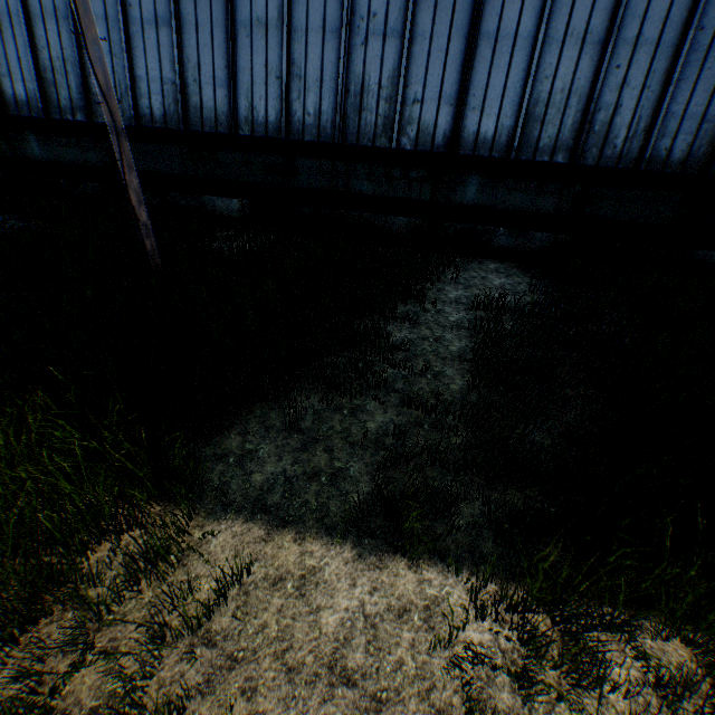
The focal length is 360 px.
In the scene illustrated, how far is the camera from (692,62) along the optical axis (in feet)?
24.8

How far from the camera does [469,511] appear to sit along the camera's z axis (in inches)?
135

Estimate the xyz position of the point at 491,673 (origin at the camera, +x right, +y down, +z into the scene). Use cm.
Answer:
(92, 217, 246)

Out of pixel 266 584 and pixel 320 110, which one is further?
pixel 320 110

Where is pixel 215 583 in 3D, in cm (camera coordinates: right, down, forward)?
(-112, 177, 280)

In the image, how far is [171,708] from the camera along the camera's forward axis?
2.12 metres

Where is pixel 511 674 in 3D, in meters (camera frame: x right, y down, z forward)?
(1.02, 2.11, 2.38)

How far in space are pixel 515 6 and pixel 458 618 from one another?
1111 cm

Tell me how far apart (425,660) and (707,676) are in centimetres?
199

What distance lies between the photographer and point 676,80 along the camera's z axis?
770cm

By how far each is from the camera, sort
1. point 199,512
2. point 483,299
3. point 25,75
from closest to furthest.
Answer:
point 199,512 < point 483,299 < point 25,75

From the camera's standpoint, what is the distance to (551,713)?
2309 millimetres

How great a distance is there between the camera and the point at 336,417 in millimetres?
4348

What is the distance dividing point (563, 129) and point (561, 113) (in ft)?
1.09

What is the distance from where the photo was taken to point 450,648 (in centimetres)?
255

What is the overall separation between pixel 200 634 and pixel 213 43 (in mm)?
11994

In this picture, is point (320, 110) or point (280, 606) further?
point (320, 110)

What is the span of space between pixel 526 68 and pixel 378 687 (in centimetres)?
1103

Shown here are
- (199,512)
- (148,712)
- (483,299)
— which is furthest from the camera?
(483,299)

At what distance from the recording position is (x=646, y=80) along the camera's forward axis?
7.78 metres

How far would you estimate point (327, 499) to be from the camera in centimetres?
345

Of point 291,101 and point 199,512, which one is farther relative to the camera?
point 291,101

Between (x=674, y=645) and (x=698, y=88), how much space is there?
10.6 m
